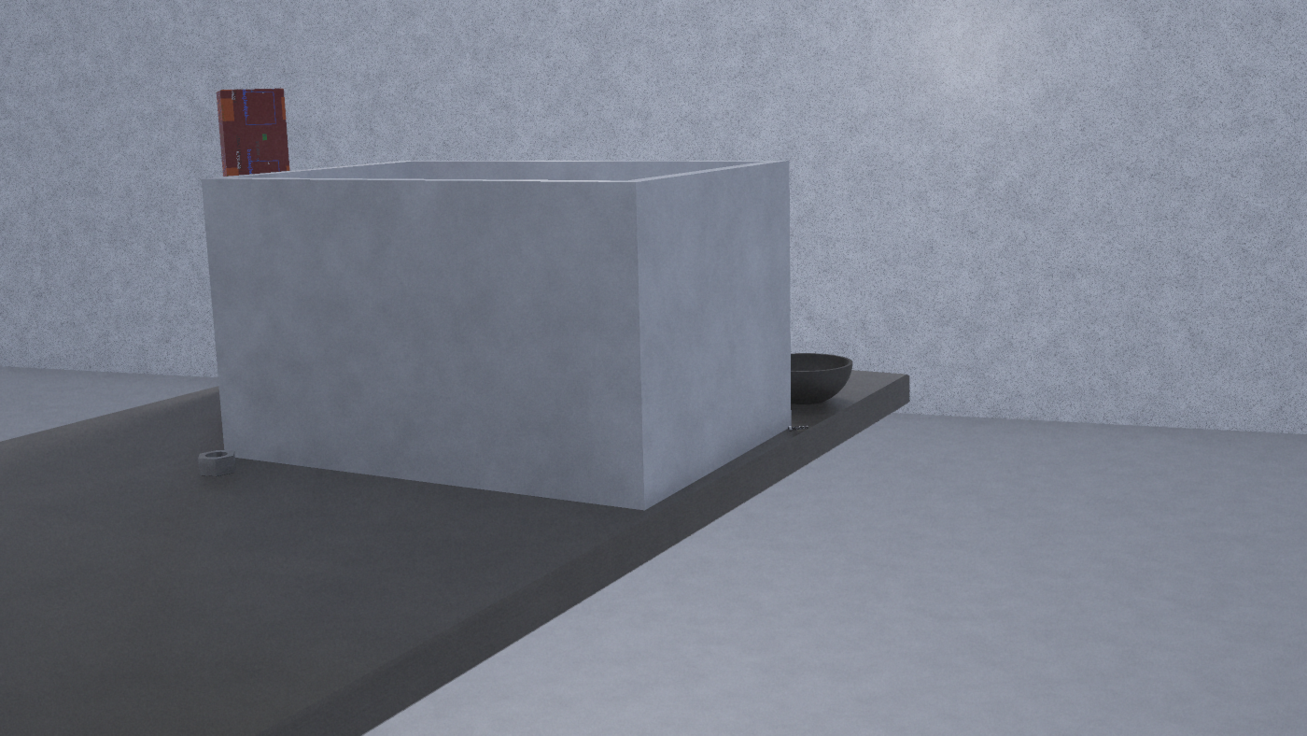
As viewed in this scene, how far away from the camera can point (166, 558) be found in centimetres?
87.9

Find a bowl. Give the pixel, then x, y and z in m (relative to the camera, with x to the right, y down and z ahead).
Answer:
(817, 381), at (0.143, 0.012, 1.233)

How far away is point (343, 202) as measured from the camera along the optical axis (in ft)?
3.37

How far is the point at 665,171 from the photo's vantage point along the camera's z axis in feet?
3.85

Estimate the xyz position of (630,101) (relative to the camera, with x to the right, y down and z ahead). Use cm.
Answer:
(-7.2, -83.6, 443.0)

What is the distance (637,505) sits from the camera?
956 mm

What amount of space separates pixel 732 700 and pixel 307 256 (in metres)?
1.47

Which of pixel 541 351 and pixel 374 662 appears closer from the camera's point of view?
pixel 374 662

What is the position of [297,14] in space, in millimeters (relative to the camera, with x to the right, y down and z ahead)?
(-1202, -1193, 4767)

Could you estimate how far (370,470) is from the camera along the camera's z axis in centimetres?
106.0

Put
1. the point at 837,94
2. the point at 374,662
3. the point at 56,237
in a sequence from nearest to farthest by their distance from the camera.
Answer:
1. the point at 374,662
2. the point at 837,94
3. the point at 56,237

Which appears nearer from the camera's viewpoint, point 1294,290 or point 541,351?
point 541,351

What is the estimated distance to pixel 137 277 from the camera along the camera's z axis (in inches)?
204.58

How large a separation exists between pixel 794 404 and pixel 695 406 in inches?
10.44

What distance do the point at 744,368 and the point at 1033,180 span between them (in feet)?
10.49

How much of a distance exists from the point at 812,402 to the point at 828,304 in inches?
122.82

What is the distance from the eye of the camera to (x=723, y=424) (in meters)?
1.06

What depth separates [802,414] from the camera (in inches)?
48.14
